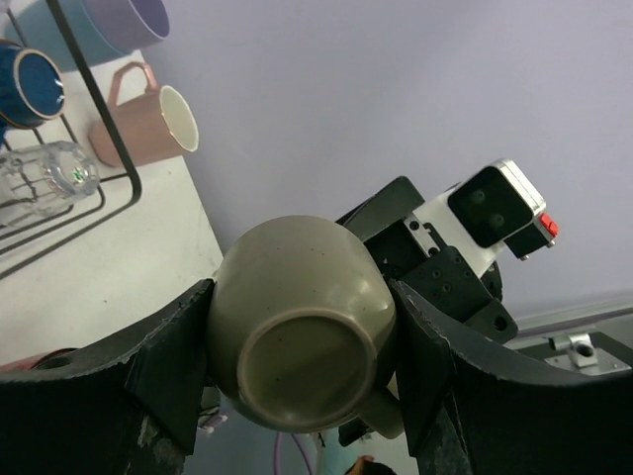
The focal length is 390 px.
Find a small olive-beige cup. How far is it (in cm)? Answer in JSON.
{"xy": [302, 350], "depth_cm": 11.5}
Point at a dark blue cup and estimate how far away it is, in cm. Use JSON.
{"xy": [32, 88], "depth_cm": 28.6}
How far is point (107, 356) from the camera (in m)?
0.083
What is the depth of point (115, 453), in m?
0.075
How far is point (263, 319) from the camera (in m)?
0.109
